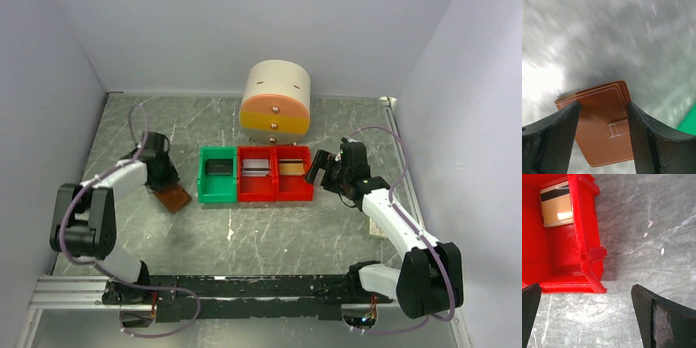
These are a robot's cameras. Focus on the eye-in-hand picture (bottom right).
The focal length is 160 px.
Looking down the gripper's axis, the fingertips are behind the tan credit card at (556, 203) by 14.8 cm.
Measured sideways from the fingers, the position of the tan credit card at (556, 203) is 5.2 cm left.
